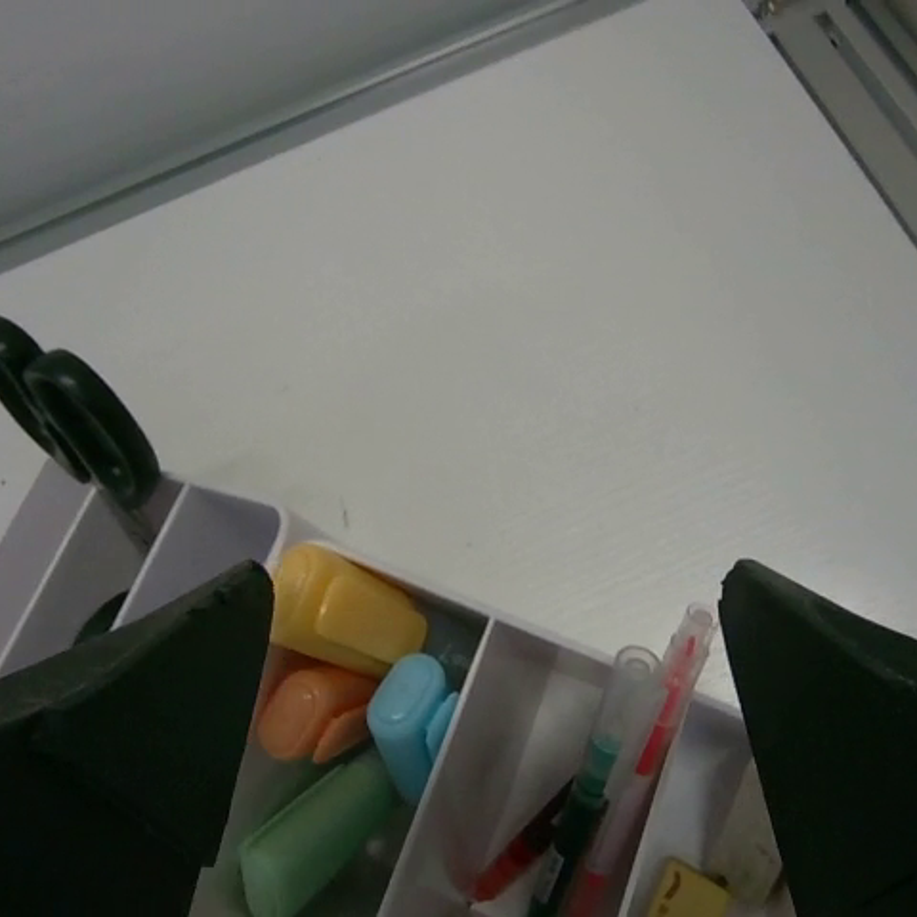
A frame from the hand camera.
The white stepped desk organiser at [447, 849] is positioned to the gripper's left.
Measured at the fingertips, my distance to the red pen at [520, 854] is 13.2 centimetres.
